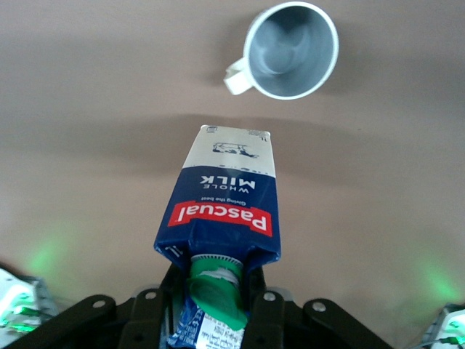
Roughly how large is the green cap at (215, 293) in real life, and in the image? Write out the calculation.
True size ≈ 2.9 cm
Endpoints: (211, 257), (219, 319)
Size in the image = √((219 - 211)² + (319 - 257)²) = 63 px
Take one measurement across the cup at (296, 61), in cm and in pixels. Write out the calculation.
True size ≈ 8.4 cm
Endpoints: (247, 35), (327, 78)
Size in the image = √((327 - 247)² + (78 - 35)²) = 91 px
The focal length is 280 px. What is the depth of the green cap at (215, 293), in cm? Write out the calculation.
Depth = focal length × true size / size in the image = 280 × 2.9 / 63 = 12.9 cm
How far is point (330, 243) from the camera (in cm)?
49.3
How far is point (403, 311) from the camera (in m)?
0.59
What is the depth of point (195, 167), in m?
0.19
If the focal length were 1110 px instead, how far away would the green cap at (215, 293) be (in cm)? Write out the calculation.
Depth = focal length × true size / size in the image = 1110 × 2.9 / 63 = 51.1 cm
